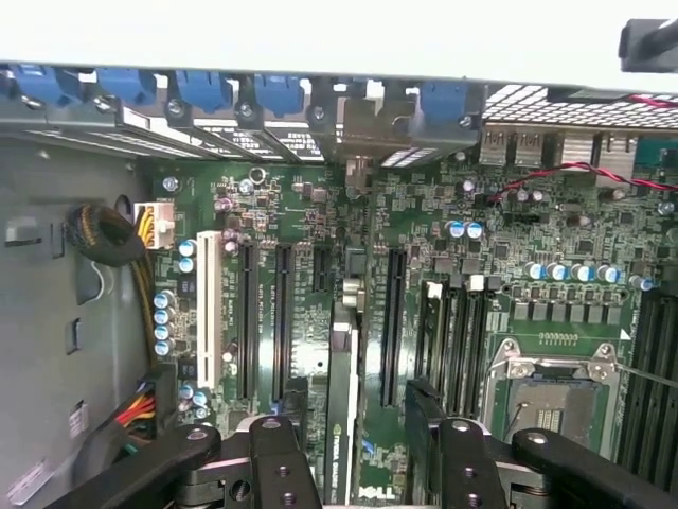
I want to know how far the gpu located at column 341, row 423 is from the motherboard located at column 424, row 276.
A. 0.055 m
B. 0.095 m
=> B. 0.095 m
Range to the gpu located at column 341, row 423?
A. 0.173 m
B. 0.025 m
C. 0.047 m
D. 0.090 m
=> A. 0.173 m
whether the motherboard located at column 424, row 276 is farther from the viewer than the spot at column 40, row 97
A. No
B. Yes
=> B. Yes
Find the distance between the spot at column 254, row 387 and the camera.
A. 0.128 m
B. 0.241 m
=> B. 0.241 m
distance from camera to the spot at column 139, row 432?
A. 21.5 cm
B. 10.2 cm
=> A. 21.5 cm
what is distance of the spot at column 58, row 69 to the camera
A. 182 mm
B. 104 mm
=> B. 104 mm
